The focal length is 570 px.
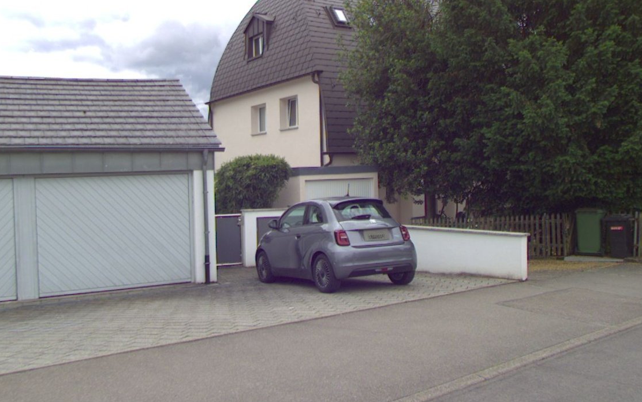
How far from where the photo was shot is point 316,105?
20.1 m

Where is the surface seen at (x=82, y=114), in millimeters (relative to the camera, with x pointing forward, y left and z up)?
(11097, 4817, 1667)

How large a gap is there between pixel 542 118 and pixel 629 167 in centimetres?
264

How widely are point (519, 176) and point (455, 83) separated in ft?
8.69

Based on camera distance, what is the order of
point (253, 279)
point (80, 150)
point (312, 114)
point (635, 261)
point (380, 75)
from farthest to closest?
point (312, 114) → point (380, 75) → point (635, 261) → point (253, 279) → point (80, 150)

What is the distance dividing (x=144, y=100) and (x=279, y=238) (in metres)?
4.61

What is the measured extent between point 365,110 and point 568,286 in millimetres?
9527

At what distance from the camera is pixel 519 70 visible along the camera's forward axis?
520 inches

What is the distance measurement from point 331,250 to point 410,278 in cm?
165

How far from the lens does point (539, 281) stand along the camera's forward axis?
32.3 ft

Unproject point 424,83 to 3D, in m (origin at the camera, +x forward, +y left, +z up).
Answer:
(16.05, -2.78, 3.10)

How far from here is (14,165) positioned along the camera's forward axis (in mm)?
9449

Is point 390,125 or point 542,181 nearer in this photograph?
point 542,181

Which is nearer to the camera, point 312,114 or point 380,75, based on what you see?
point 380,75

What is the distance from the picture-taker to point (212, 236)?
1115cm

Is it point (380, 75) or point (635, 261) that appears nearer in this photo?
point (635, 261)

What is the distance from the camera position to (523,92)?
1359 cm

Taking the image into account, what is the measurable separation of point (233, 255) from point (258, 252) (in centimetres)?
138

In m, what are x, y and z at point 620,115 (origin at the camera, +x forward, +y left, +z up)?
(12.80, -6.25, 1.72)

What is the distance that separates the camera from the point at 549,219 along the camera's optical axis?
14.0 metres

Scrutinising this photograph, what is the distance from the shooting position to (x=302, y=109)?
2089cm

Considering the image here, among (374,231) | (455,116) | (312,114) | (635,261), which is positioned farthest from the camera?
(312,114)

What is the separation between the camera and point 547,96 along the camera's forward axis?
12.9m
